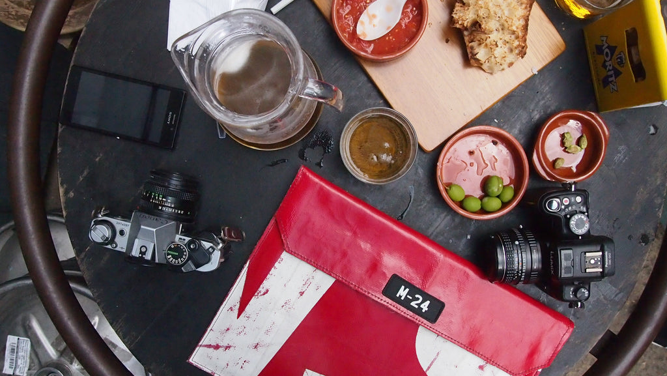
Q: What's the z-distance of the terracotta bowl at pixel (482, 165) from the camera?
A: Approximately 22.7 in
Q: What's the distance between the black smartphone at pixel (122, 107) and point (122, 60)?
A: Approximately 2.1 in
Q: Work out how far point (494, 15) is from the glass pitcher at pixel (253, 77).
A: Approximately 10.4 in
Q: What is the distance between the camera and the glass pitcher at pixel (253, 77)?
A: Approximately 20.3 in
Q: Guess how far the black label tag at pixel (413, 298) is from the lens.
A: Approximately 22.4 in
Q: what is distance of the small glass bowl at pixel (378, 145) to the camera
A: Approximately 22.7 in
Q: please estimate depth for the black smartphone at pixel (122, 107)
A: Approximately 22.6 in
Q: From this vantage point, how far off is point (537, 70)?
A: Approximately 22.3 in
